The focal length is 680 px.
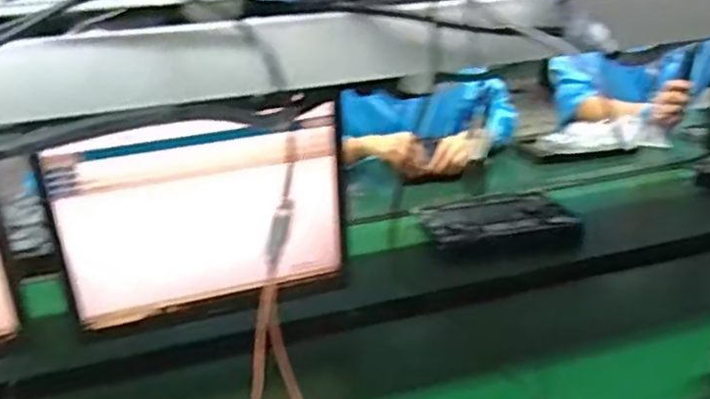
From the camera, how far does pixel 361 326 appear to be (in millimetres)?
981

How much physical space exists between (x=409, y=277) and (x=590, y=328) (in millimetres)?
298

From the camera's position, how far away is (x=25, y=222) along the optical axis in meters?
0.77

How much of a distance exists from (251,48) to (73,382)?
1.874 ft

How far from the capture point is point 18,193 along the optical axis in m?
0.75

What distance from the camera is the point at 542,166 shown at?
1544mm

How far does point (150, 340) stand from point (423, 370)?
0.40 meters

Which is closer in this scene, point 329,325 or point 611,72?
point 329,325

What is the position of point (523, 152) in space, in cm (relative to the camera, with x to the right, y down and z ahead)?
(38.6, -10.6, 157.1)

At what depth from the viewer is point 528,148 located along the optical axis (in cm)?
156.6

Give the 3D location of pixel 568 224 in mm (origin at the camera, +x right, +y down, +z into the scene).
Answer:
(351, 42, 1124)

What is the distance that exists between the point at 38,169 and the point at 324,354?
45.1 cm

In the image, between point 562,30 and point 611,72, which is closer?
point 562,30

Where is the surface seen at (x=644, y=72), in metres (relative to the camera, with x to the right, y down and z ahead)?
(0.700, -0.307, 1.671)

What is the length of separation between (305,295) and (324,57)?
0.52 meters

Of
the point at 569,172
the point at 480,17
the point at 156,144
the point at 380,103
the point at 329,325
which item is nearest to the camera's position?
the point at 480,17

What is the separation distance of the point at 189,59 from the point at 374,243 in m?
0.81

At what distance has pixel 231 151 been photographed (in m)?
0.83

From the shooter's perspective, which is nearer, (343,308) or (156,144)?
(156,144)

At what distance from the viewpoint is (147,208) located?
819 mm

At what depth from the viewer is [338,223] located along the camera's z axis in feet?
2.93

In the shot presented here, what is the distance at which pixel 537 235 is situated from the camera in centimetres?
117.7

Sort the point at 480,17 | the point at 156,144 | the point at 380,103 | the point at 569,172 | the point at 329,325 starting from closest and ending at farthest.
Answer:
the point at 480,17, the point at 156,144, the point at 329,325, the point at 569,172, the point at 380,103
